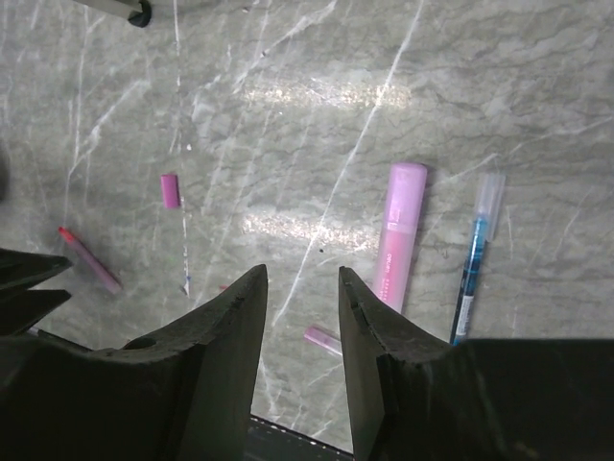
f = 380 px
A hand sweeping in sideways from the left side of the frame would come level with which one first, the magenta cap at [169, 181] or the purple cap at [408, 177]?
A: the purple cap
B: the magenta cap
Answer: B: the magenta cap
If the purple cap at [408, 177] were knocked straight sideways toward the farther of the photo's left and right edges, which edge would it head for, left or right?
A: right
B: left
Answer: B: left
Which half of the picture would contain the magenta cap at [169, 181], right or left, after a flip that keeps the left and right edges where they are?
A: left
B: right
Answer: A: left
